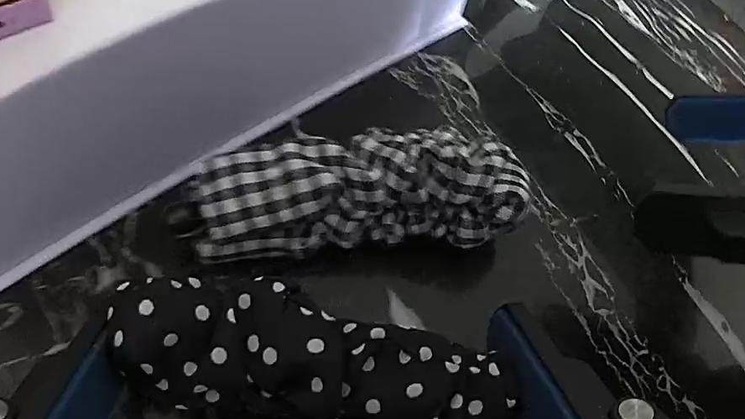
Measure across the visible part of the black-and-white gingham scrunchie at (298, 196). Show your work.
Actual size ≈ 2.8 cm
Edges: (355, 136), (362, 243)
Apparent size = √((362 − 355)² + (243 − 136)²) = 107 px
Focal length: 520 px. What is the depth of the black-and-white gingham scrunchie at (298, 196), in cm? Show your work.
Depth = focal length × actual size / apparent size = 520 × 2.8 / 107 = 13.6 cm
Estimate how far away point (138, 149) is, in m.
0.133
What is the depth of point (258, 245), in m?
0.131
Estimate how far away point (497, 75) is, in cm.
19.8
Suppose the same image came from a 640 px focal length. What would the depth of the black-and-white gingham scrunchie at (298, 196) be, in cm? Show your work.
Depth = focal length × actual size / apparent size = 640 × 2.8 / 107 = 16.7 cm
